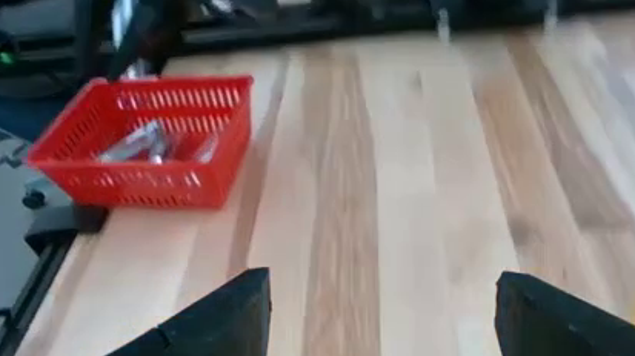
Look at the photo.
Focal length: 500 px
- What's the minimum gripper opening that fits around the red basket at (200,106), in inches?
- 6.3 inches
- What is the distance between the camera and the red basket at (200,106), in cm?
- 43.6 centimetres
